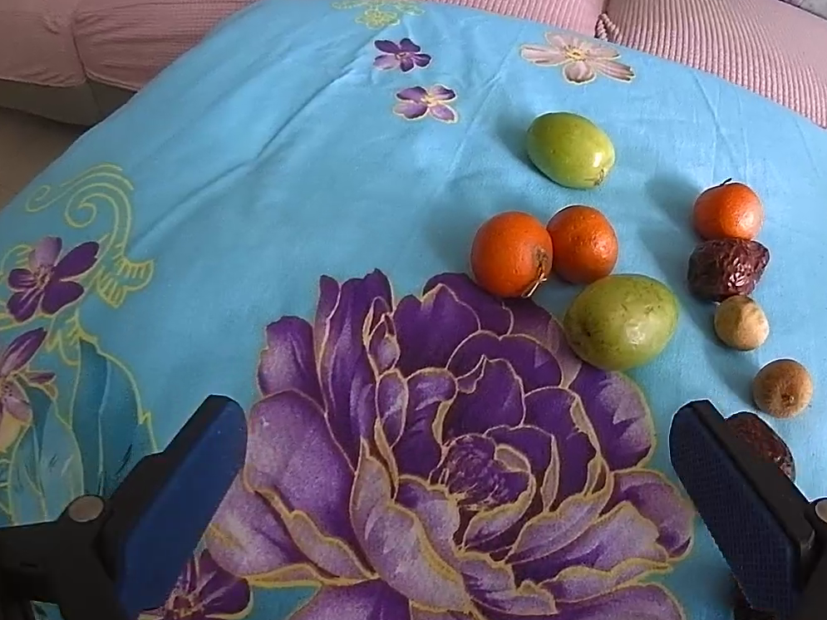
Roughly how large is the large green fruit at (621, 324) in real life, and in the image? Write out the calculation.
Physical size ≈ 3.6 cm
Endpoints: (621, 274), (621, 370)
Apparent size = 370 − 274 = 96 px
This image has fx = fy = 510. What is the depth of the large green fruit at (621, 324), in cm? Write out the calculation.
Depth = focal length × physical size / apparent size = 510 × 3.6 / 96 = 19.1 cm
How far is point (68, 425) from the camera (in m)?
0.145
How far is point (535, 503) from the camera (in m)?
0.155
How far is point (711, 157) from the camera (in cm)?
29.7
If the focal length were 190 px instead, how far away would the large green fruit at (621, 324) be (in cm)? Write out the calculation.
Depth = focal length × physical size / apparent size = 190 × 3.6 / 96 = 7.1 cm
